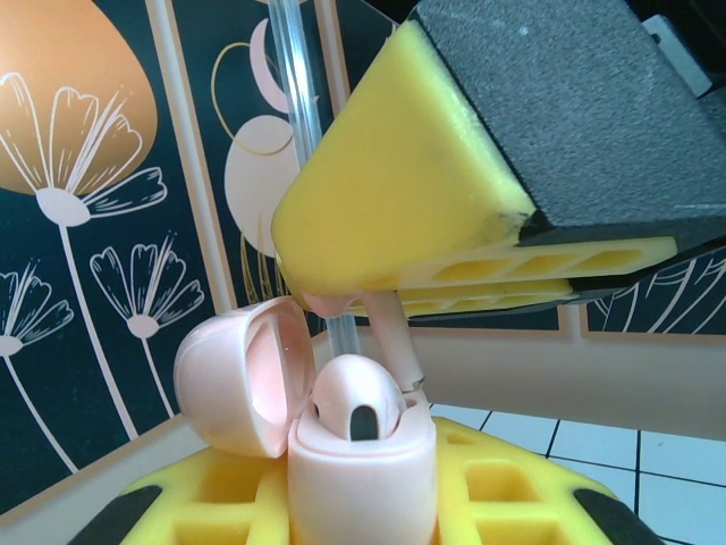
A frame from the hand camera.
Question: depth check: the point at x=176, y=67 vs the pink charging case at x=361, y=477, which is farther
Answer: point at x=176, y=67

Question: Distance from the point at x=281, y=320 to the pink charging case at x=361, y=477, in centimeters? Just the number.
Answer: 3.5

Question: Note to self: check how much farther the point at x=427, y=377 is from the camera than the point at x=152, y=40. (in centimeters) Just the number.
Answer: 23.2

Question: Compute the depth of the point at x=207, y=133 in camera coordinates. (in centimeters) Just the number.
Answer: 67.8

Question: How far is the point at x=40, y=365 from where the picture was taken, in centimeters? Just the number.
Answer: 48.4

Question: Camera distance of the point at x=281, y=320, in centimeters? Just the number.
Answer: 8.1

Question: I'm wondering how far the point at x=176, y=67 is from the point at x=152, y=40. (in centimeters) Just the number.
Answer: 4.3

Question: I need to know if the point at x=311, y=262 is closer than 9 cm to the camera. Answer yes or no.
Answer: Yes.

